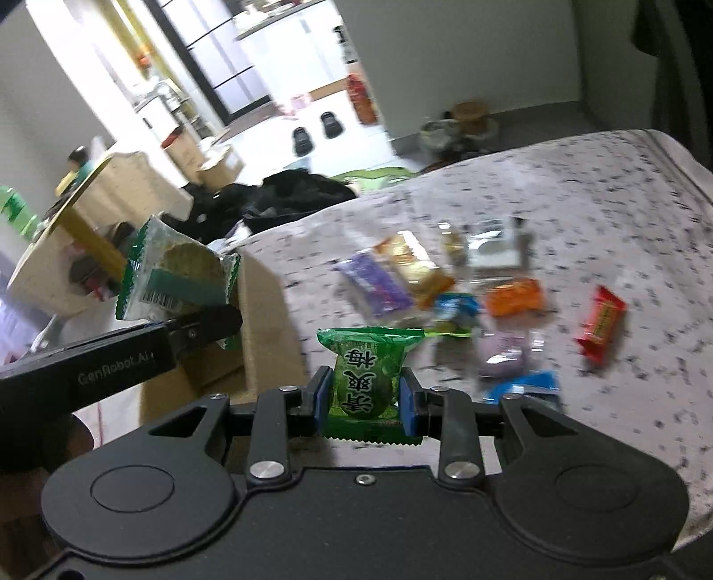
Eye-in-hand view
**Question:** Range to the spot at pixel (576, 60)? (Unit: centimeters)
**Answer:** approx. 91.1 cm

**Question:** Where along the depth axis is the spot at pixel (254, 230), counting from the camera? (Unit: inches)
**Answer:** approx. 41.9 in

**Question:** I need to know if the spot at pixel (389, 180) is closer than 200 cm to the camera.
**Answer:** yes

